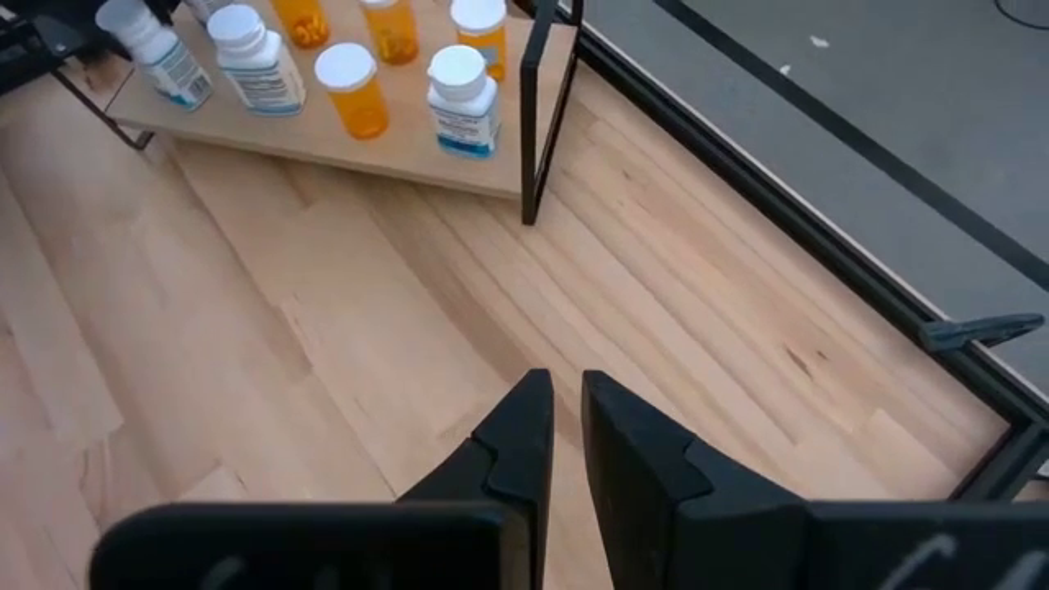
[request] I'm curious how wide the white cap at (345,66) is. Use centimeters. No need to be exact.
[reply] 5 centimeters.
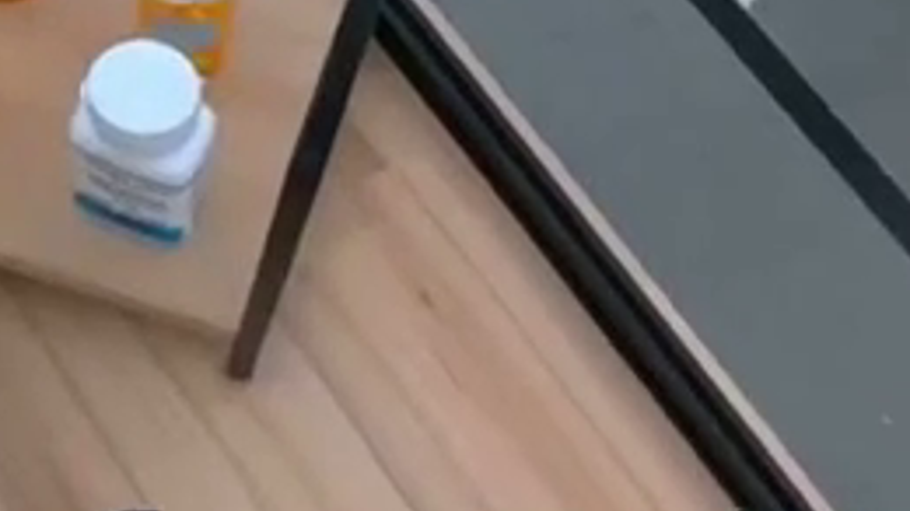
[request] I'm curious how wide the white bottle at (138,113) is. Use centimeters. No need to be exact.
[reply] 5 centimeters.
